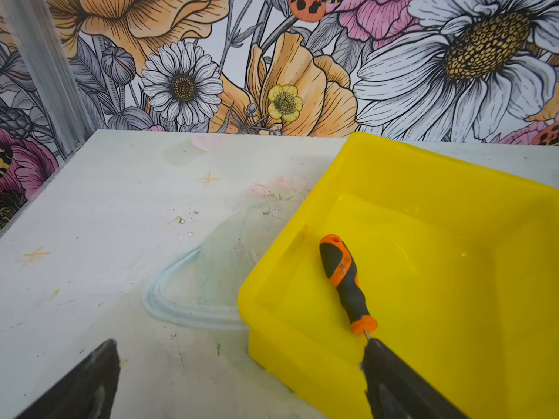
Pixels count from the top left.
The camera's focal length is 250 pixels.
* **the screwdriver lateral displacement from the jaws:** Right 8 centimetres
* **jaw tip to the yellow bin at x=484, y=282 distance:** 27 centimetres
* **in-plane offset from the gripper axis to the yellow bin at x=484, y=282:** Right 23 centimetres, then down 7 centimetres
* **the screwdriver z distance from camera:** 21 centimetres
